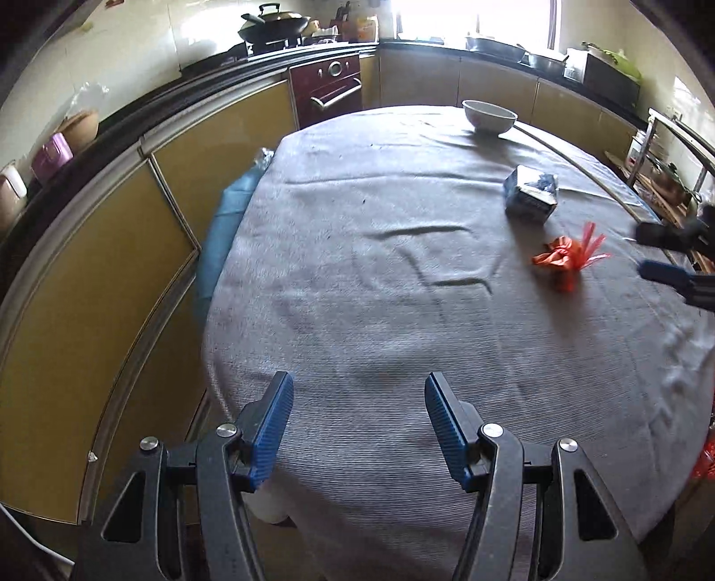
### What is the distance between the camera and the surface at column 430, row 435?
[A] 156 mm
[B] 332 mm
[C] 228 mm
A

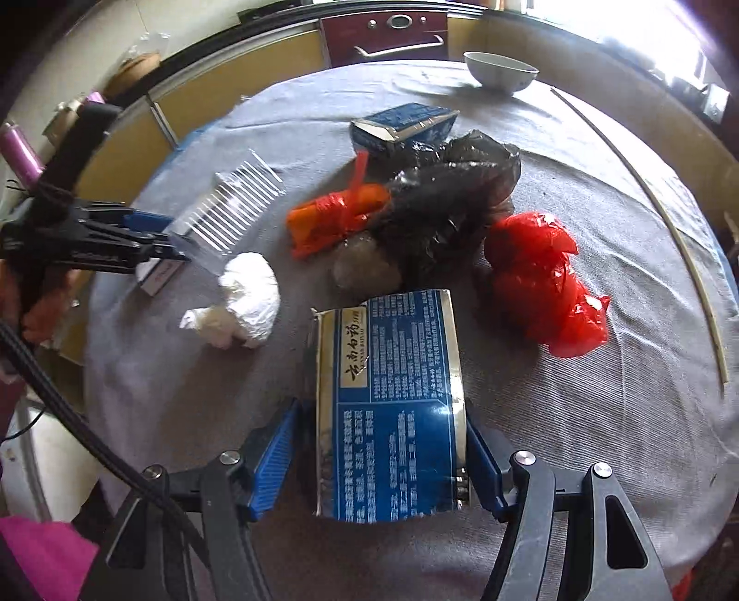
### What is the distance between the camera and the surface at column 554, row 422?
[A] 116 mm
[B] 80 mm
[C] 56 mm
A

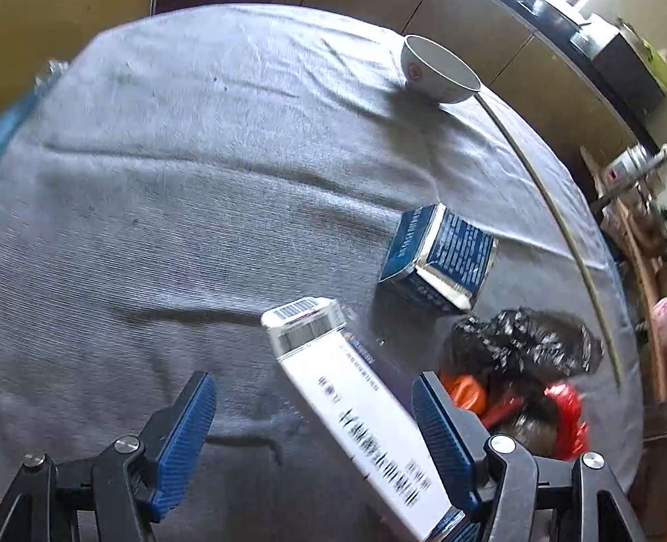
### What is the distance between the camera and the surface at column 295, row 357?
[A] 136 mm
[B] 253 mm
A

